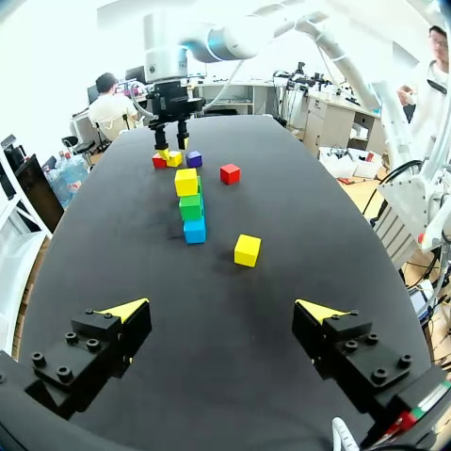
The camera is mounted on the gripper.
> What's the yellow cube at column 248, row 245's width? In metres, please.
0.034
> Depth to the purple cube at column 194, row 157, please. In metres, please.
0.451
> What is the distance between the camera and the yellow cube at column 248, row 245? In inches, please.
10.9
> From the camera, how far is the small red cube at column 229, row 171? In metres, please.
0.402
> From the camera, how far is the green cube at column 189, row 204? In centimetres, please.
28.7
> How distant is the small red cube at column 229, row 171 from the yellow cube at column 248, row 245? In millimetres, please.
192
